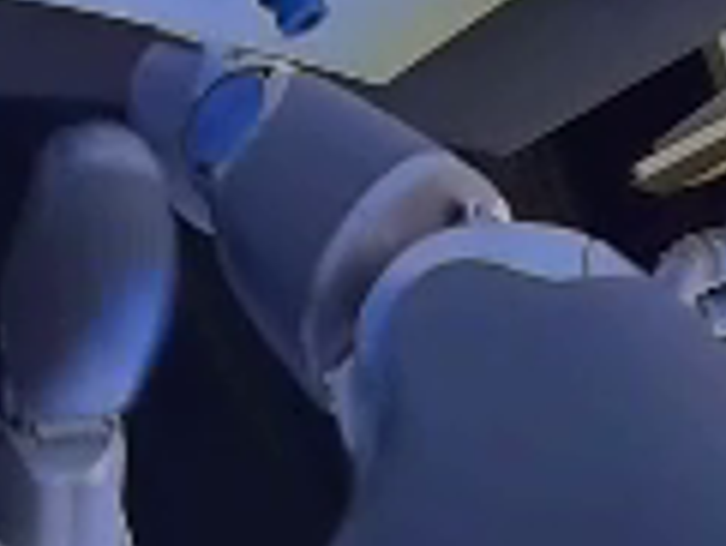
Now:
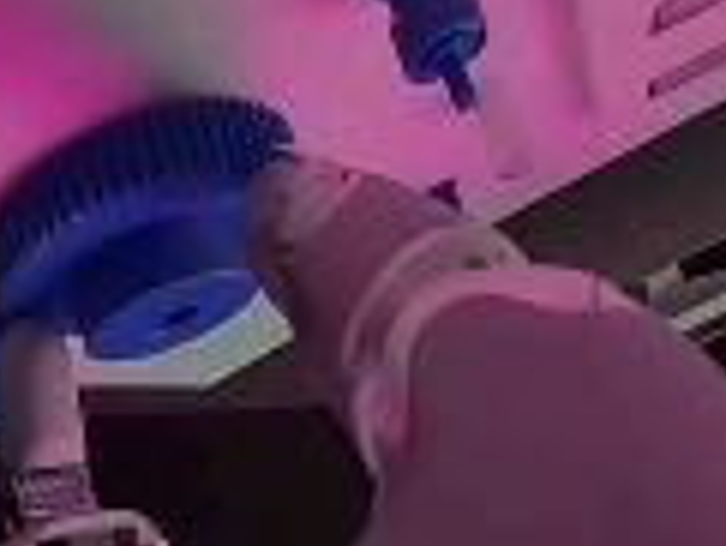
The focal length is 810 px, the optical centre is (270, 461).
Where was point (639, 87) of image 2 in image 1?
out of view
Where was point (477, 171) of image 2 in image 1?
out of view
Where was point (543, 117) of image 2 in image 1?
out of view
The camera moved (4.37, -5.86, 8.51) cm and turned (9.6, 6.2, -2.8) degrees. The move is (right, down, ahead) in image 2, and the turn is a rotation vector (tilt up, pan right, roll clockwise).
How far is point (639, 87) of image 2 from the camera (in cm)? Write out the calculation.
Match in image 1: out of view, so can't triangulate
Estimated depth ≈ 17.4 cm
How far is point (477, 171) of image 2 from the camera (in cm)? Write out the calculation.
Match in image 1: out of view, so can't triangulate
Estimated depth ≈ 21.2 cm
